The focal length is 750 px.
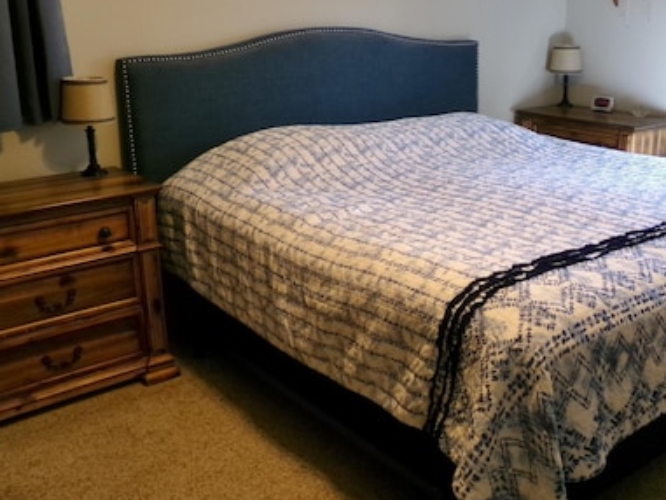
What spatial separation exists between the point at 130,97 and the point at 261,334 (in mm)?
1198

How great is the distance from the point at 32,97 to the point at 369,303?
1.59m

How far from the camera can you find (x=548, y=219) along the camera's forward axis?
239cm

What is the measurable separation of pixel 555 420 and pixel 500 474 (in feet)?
0.59

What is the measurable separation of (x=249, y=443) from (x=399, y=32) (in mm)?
2298

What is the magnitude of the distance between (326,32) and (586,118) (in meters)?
1.64

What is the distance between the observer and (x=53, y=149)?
9.84 feet

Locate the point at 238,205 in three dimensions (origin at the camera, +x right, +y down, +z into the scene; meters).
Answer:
(-0.34, -0.16, 2.72)

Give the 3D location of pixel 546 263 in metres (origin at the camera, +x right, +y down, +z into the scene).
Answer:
(0.57, 0.03, 1.97)

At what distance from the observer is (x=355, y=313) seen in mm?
2071

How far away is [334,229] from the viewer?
2.35 metres

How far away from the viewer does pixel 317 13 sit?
11.6ft

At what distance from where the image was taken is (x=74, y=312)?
2711mm

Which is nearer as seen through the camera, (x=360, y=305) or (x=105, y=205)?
(x=360, y=305)

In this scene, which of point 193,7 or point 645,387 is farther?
point 193,7

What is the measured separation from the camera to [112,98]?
3.07 meters

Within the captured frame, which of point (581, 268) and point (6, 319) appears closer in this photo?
point (581, 268)

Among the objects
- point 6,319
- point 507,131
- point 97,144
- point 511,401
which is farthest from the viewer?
point 507,131

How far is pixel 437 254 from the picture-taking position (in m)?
2.06

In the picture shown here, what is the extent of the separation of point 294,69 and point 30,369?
1.69 metres

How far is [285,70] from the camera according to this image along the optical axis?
3.39m

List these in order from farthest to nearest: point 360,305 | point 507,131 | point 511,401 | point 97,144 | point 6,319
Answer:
point 507,131
point 97,144
point 6,319
point 360,305
point 511,401

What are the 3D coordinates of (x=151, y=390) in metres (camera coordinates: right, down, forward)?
(-0.67, 0.52, 2.88)
